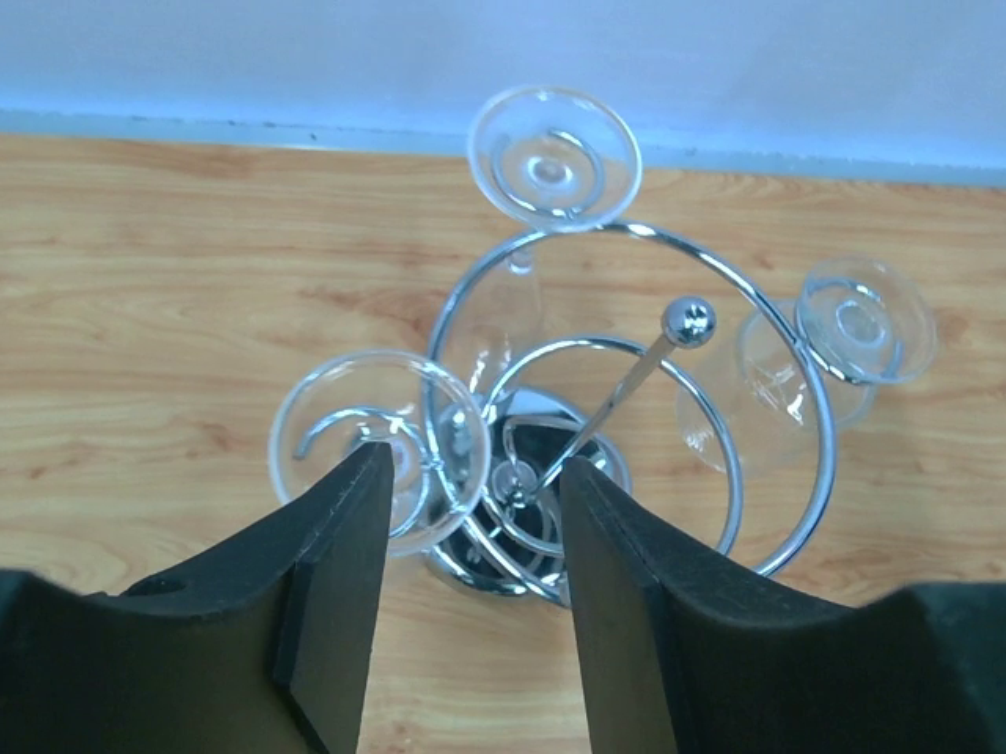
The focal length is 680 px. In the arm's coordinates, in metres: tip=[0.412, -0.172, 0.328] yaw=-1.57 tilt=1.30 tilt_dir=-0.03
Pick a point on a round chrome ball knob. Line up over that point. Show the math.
Round chrome ball knob: pixel (689, 314)
Going straight down, the gripper lands at: (420, 610)
Gap right in the picture ≈ 0.055 m
Gap up in the picture ≈ 0.044 m
Picture right, in the arm's axes = (cos(yaw), sin(yaw)) = (cos(-1.57), sin(-1.57)) = (0.001, -1.000)
Picture up, in the arm's axes = (-sin(yaw), cos(yaw)) = (1.000, 0.001)
Move = gap right × picture right + gap up × picture up = 0.055 × (0.001, -1.000) + 0.044 × (1.000, 0.001) = (0.044, -0.055) m
Goal = tip + move = (0.412, -0.172) + (0.044, -0.055) = (0.456, -0.227) m
Length of the move = √(0.044² + (-0.055)²) = 0.070 m
Already lined up (within 0.02 m)? 0.070 ≥ 0.02, so no
